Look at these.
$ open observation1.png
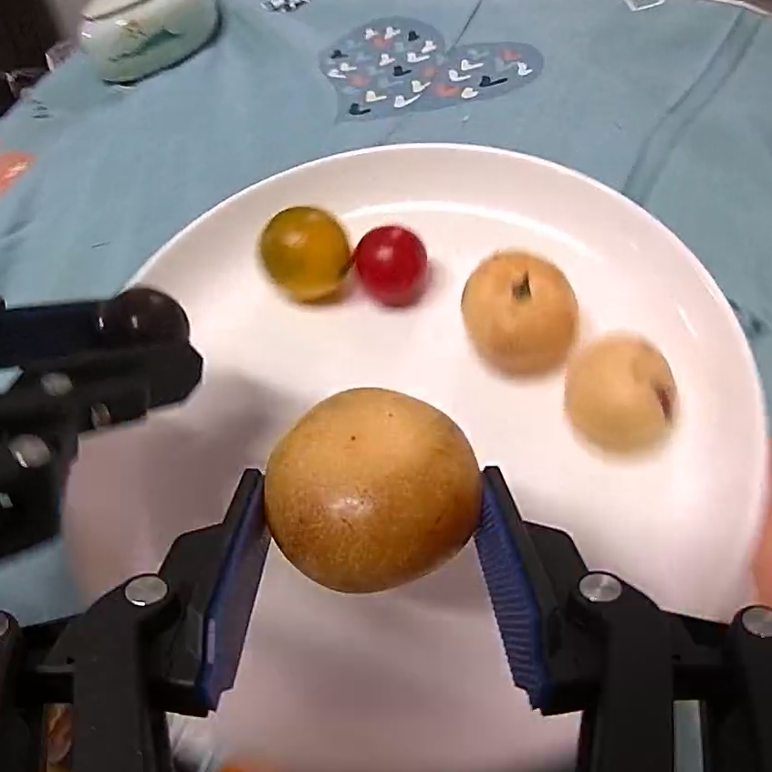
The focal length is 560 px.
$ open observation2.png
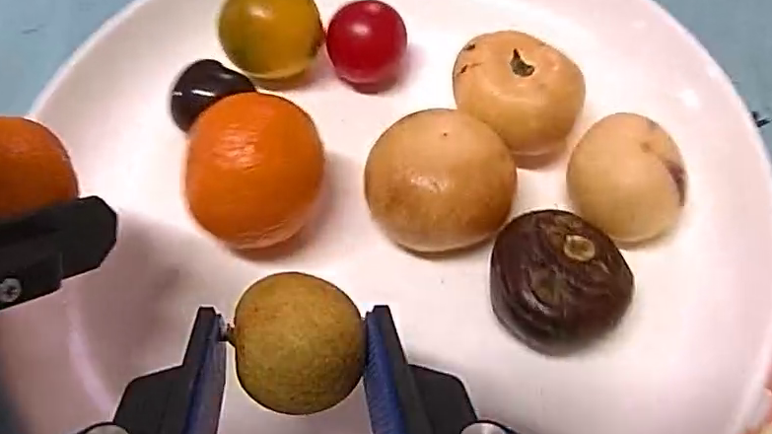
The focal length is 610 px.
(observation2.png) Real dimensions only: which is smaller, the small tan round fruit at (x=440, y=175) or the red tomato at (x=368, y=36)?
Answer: The red tomato.
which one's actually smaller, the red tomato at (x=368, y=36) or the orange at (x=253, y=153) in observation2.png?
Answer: The red tomato.
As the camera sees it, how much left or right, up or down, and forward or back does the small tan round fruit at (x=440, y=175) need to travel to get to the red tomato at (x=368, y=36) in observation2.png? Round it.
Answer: Left by 1 centimetre, up by 5 centimetres, forward by 4 centimetres.
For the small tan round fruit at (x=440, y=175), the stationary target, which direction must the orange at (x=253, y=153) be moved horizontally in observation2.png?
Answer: Right.
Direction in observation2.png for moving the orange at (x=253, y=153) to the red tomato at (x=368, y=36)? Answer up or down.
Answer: Up.
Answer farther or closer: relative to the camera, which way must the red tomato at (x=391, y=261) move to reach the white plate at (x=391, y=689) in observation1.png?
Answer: Closer.
